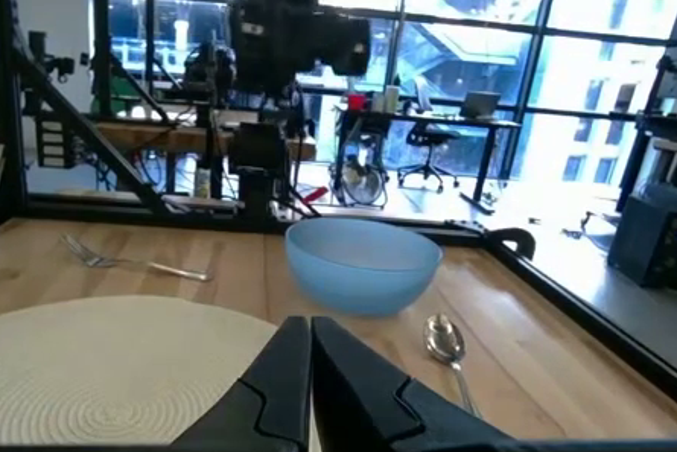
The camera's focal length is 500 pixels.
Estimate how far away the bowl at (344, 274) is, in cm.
50.7
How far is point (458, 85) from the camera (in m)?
4.298
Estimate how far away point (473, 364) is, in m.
0.454
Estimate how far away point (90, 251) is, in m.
0.626
